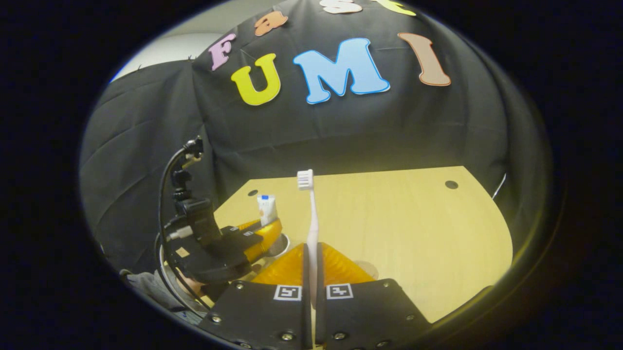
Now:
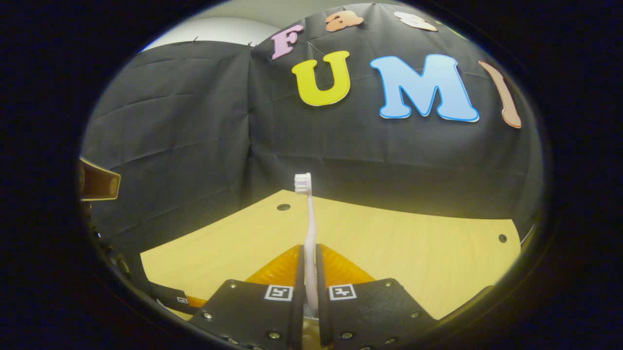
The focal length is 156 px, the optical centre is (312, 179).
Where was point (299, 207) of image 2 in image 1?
[264, 189]
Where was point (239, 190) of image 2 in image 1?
[215, 190]
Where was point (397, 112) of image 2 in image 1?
[319, 97]
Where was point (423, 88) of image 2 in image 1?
[337, 73]
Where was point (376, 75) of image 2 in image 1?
[299, 70]
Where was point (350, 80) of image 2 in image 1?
[279, 78]
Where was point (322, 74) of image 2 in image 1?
[256, 77]
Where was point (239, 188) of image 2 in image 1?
[215, 188]
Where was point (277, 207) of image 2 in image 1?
[248, 194]
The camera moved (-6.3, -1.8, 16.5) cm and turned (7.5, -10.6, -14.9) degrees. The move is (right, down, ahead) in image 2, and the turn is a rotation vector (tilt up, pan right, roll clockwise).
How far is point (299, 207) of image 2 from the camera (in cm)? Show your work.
Same point in image 1: (264, 189)
Lens distortion: small
With the camera's turn undone = (264, 189) rotated by (-7.5, 10.6, 14.9) degrees = (290, 200)
Shift in x = 290 - 299 = -9 px, too small to triangulate
Estimated depth ≈ 59.8 cm
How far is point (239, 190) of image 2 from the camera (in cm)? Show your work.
Same point in image 1: (215, 190)
Lens distortion: too large to triangulate
Estimated depth ≈ 89.6 cm
